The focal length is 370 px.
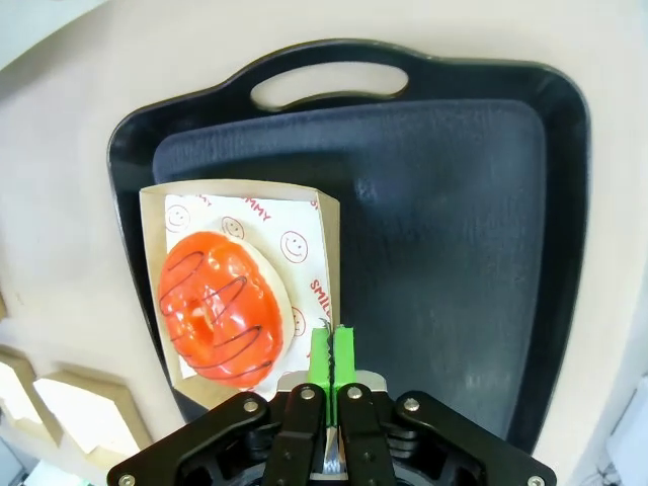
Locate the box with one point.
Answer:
(326,233)

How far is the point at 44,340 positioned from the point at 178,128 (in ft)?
1.00

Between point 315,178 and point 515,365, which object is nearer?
point 315,178

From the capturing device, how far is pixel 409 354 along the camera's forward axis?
0.24m

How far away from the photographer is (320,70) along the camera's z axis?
187 millimetres

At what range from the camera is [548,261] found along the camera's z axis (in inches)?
7.96

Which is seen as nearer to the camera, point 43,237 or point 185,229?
point 185,229

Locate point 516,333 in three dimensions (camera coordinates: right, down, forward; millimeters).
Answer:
(132, 56, 226)

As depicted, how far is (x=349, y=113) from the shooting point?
7.76 inches

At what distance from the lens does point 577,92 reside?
0.15 meters

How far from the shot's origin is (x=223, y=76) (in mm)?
203

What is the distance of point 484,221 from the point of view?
0.20 meters

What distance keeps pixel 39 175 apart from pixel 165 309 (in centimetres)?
19.8

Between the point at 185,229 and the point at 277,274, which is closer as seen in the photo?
the point at 277,274

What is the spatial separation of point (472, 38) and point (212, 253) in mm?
187

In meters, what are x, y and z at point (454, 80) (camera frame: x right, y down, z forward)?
(0.068, -0.090, 0.170)

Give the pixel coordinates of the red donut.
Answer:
(218, 309)

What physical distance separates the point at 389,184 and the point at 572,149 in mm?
110

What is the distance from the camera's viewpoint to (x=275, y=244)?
0.17 metres
